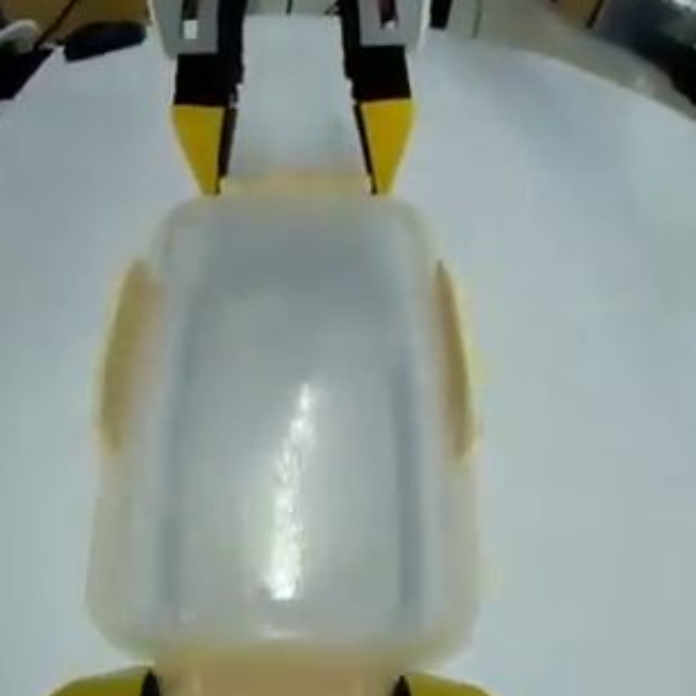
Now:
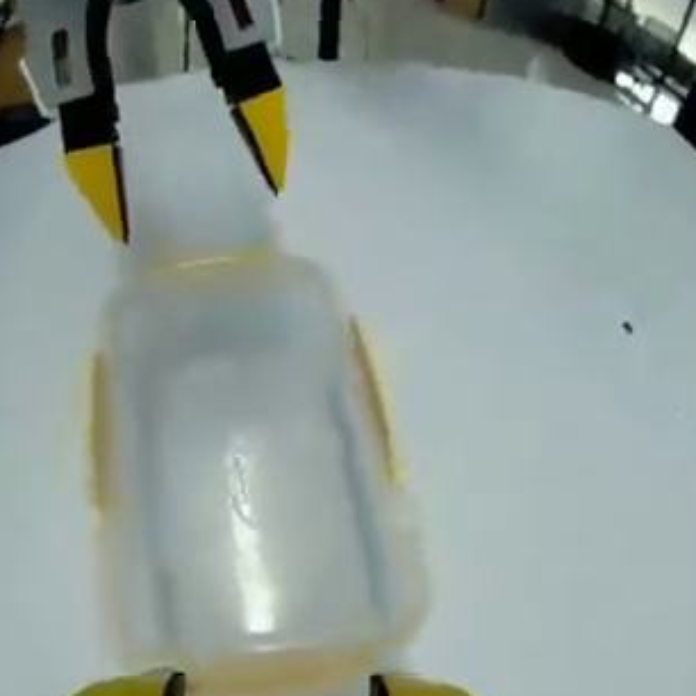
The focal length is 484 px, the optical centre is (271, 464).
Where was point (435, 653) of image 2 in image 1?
[464, 674]
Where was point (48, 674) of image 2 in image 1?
[26, 615]
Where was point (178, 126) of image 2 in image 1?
[275, 64]
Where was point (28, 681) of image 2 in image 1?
[0, 616]
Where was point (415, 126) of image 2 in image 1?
[523, 110]
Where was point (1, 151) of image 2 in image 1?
[82, 63]
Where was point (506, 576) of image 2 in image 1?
[556, 601]
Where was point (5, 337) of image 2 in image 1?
[52, 241]
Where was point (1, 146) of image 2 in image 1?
[83, 59]
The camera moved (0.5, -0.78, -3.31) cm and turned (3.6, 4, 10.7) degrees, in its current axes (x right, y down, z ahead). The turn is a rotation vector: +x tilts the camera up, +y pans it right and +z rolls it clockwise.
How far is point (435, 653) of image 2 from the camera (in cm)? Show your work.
Same point in image 1: (464, 674)
Lens distortion: too large to triangulate
Depth by eye ≈ 20.5 cm
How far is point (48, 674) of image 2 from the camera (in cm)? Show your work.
Same point in image 1: (26, 615)
Lens distortion: too large to triangulate
Depth by eye ≈ 20.4 cm
